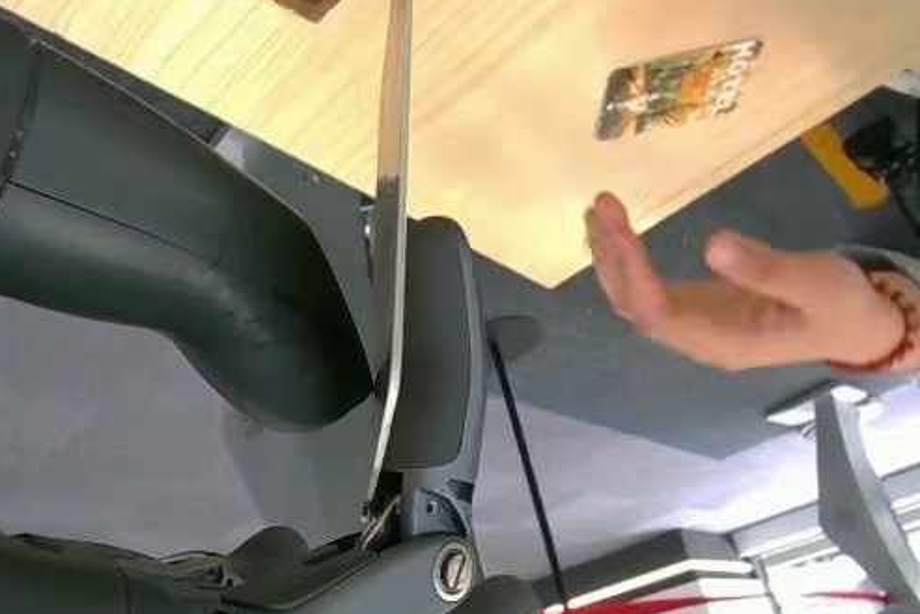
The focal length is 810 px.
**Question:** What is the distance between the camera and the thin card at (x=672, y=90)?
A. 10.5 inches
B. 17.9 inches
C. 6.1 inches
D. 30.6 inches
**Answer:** B.

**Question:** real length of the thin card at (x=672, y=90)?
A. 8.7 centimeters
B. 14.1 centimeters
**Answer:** A.

